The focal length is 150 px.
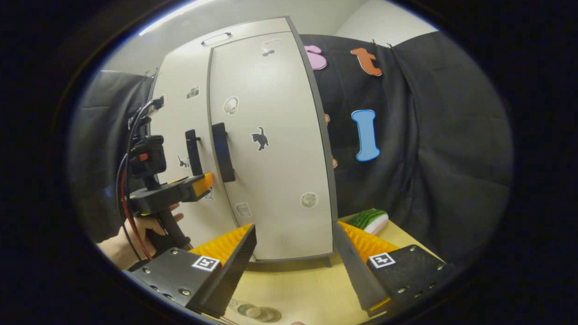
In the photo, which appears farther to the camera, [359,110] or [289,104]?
[359,110]

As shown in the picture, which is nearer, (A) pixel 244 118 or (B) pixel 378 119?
(A) pixel 244 118

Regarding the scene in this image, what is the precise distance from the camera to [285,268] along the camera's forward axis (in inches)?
17.40

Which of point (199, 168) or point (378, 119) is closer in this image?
point (199, 168)

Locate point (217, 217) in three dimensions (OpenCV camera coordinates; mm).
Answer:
(-187, 164, 330)

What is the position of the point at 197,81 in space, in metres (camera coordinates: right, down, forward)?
(-0.247, -0.250, 0.282)

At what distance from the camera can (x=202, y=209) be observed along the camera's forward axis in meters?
0.33

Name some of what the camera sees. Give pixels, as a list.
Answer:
- wooden table [296, 286]

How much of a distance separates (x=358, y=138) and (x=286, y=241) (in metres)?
0.61

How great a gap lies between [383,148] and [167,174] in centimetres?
93.0

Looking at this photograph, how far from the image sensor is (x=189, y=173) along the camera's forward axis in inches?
12.30

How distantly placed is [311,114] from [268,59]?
0.683 feet

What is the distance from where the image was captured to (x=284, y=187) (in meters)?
0.34

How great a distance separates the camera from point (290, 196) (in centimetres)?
34.3

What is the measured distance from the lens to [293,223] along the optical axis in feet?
1.17

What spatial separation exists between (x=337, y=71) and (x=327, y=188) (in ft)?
2.25

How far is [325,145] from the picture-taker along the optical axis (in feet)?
1.06

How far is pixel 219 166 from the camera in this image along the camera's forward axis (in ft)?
0.97
